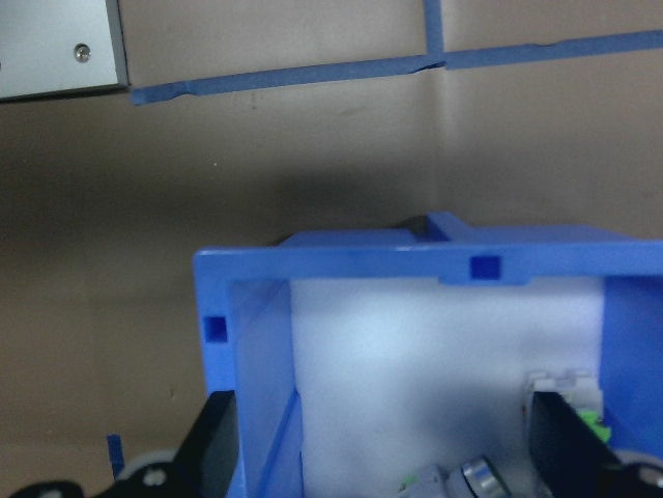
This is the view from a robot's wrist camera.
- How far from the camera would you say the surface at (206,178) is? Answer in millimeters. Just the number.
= 311
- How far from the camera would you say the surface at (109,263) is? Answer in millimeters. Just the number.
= 322
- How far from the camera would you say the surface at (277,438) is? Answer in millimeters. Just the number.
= 256
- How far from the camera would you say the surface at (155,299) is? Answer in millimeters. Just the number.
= 322
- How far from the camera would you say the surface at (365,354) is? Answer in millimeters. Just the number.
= 301
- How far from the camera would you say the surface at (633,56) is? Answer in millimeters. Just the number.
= 281
